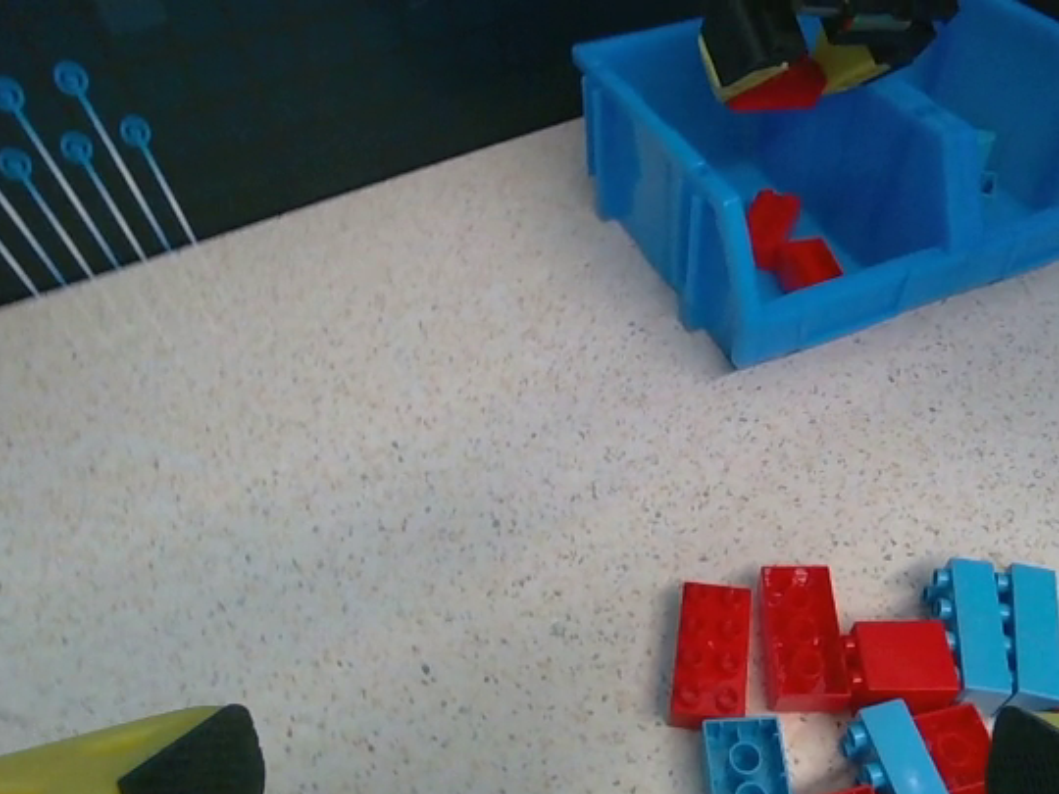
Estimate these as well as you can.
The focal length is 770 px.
Express, in the camera's frame, the shift needed to bring the small square red plastic brick at column 897, row 657 to the location of the red lego at column 714, row 632: left/right, up/down, forward/back. Use centimetres. A rough figure will do. Left 7 centimetres; up 1 centimetre; forward 2 centimetres.
is the small square red plastic brick at column 897, row 657 less than 9 centimetres across Yes.
Looking at this image, is the red lego at column 714, row 632 too wide for a gripper whose fingers open to 2 centimetres? Yes.
